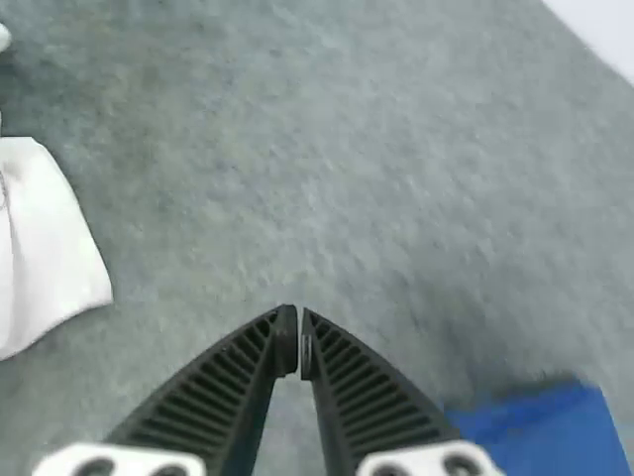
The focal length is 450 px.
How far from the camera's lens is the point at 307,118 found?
29.8cm

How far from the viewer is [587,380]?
1.035 ft

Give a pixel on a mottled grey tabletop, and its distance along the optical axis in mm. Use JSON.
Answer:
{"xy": [347, 149], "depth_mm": 302}

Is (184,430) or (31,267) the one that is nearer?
(184,430)

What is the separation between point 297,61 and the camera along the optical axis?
301mm

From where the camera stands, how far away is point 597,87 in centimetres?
34.7

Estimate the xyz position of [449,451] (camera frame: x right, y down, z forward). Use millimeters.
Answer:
(21, 36, 75)

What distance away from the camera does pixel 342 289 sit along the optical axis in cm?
28.9

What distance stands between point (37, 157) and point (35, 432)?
15.4 cm

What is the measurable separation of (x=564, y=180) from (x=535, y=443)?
0.617 ft

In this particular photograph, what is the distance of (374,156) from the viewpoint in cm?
30.5

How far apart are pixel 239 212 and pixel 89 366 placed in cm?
12.2

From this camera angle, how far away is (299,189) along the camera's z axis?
0.956ft

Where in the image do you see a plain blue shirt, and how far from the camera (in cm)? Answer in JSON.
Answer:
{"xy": [535, 421], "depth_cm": 24.7}

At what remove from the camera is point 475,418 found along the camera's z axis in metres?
0.252

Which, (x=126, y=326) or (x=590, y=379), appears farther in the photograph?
(x=590, y=379)

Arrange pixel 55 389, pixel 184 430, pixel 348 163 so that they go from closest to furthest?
pixel 184 430, pixel 55 389, pixel 348 163

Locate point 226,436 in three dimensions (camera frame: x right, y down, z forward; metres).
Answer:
(-0.018, 0.036, 0.082)

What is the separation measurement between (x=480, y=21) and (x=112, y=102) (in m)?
0.264
